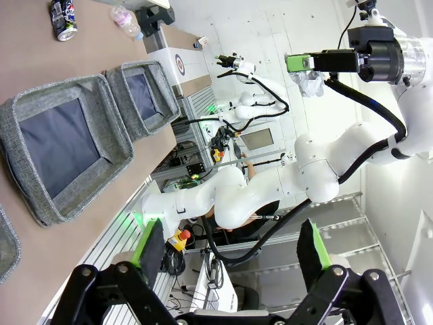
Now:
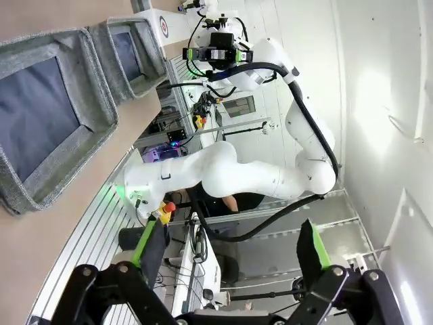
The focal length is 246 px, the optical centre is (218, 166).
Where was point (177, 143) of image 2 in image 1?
[197, 176]
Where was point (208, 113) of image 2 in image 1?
[226, 146]
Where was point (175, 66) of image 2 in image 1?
[192, 102]
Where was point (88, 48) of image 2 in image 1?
[106, 91]
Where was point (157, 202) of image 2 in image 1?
[173, 229]
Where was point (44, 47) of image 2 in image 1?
[68, 90]
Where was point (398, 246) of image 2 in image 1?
[419, 270]
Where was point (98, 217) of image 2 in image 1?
[116, 240]
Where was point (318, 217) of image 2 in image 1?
[340, 245]
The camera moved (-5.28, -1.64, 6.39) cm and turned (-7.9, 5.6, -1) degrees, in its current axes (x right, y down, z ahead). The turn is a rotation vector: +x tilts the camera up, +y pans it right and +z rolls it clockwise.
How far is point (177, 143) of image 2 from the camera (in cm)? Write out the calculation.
Same point in image 1: (197, 176)
Lens distortion: small
With the camera's turn undone = (197, 176) rotated by (7.9, -5.6, 1) degrees = (172, 141)
Shift in x = 172 - 177 = -5 px, too small to triangulate
Depth ≈ 202.6 cm
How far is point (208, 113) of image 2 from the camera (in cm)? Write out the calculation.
Same point in image 1: (226, 146)
Lens distortion: small
With the camera's turn undone = (226, 146) rotated by (7.9, -5.6, 1) degrees = (202, 111)
Shift in x = 202 - 208 = -6 px, too small to triangulate
Depth ≈ 231.4 cm
